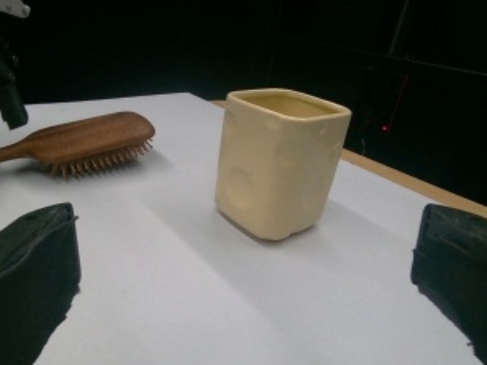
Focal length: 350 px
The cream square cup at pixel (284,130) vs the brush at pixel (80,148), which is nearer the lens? The cream square cup is closer.
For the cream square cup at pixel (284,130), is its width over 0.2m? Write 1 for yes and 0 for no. 0
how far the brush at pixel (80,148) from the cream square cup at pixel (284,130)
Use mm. Straight line: 210mm.
